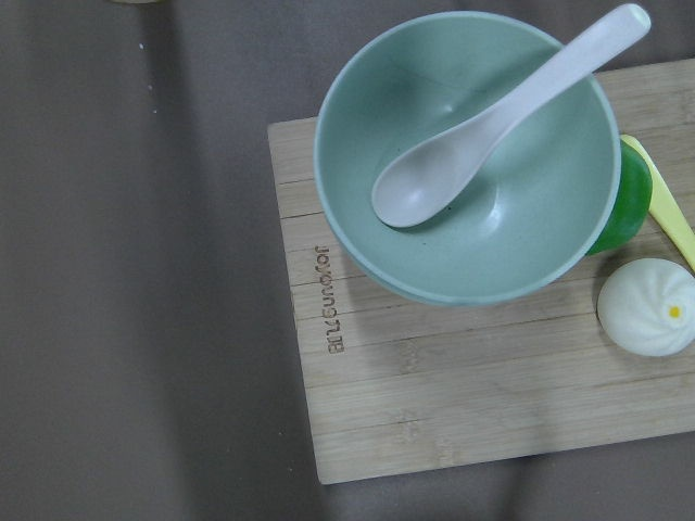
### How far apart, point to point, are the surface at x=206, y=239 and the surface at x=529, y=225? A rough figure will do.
21 centimetres

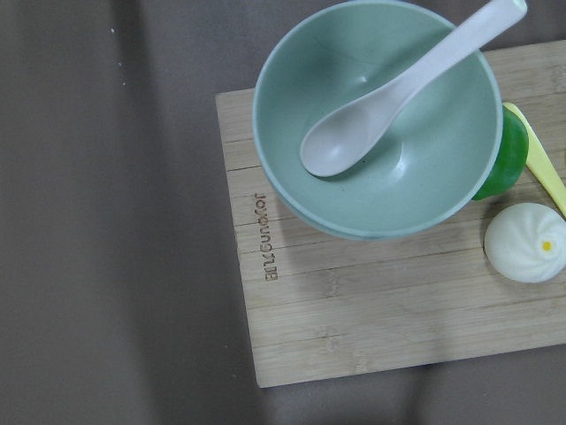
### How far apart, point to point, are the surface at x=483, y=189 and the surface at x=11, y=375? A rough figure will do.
41 centimetres

